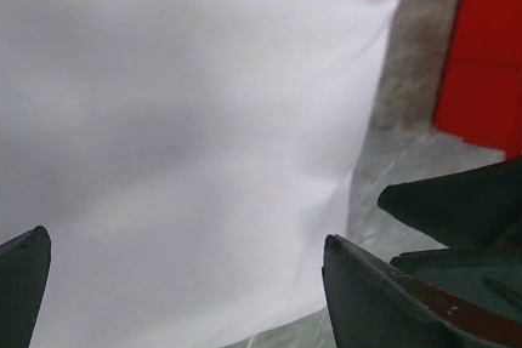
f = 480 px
claw tip to the white cloth near 125,72 distance:
0.10 metres
